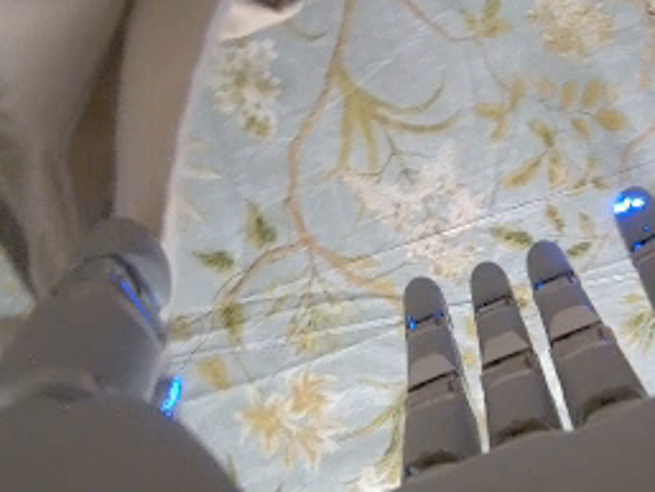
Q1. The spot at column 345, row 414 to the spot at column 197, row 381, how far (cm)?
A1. about 15.0 cm

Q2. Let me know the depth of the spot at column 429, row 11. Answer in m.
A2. about 0.570 m

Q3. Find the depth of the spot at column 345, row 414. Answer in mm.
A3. about 605 mm

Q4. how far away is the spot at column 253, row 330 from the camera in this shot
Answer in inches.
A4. about 23.6 in

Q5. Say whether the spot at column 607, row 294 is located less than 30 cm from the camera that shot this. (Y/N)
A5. N

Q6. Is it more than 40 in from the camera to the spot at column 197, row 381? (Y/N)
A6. N

